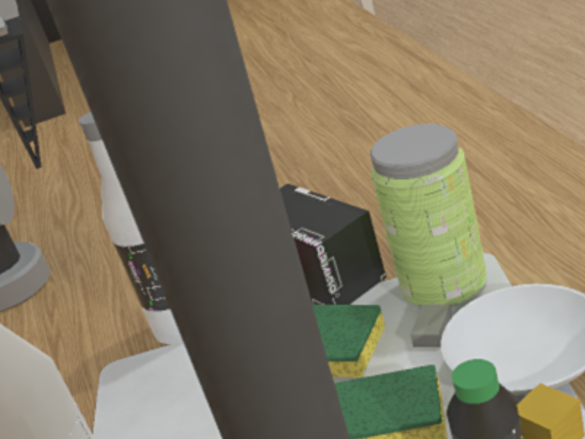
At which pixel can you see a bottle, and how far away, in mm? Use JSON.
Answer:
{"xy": [487, 435], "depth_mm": 595}

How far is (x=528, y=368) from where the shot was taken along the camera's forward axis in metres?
0.733

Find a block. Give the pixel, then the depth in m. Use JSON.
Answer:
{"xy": [431, 325], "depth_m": 0.801}

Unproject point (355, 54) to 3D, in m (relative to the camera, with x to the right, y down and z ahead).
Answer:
(0.102, -0.263, 1.492)

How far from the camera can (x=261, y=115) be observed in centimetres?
137.0

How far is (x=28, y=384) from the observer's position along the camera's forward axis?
560mm

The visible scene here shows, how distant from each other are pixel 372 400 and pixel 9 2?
2.042ft

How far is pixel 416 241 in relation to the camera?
0.804 metres

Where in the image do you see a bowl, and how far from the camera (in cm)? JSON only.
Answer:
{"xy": [528, 334], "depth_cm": 76.9}

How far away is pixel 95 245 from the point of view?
1.148 meters

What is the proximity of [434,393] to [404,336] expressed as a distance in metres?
0.126

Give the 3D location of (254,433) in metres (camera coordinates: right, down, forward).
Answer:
(-0.014, 0.081, 0.352)

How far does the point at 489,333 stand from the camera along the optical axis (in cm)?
77.8

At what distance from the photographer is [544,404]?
2.126 feet

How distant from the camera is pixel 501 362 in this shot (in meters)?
0.749
